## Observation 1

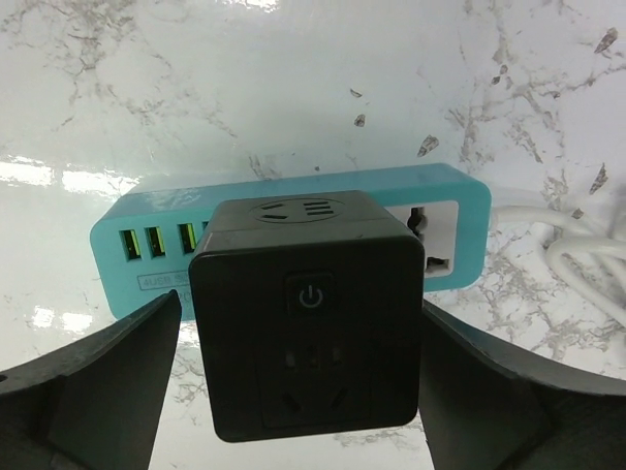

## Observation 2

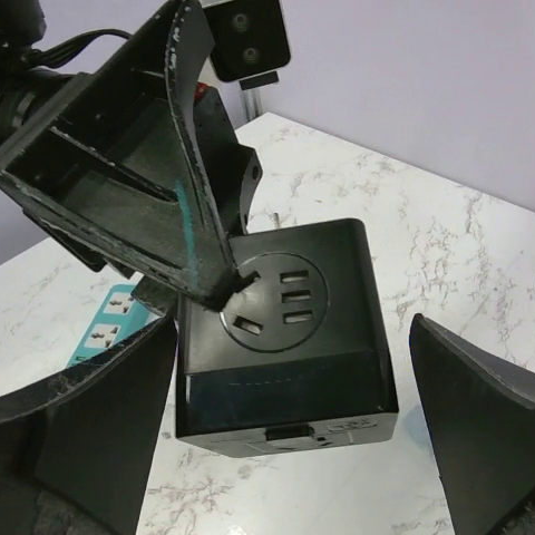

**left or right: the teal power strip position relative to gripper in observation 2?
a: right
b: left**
b

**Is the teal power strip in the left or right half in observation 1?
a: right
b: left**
b

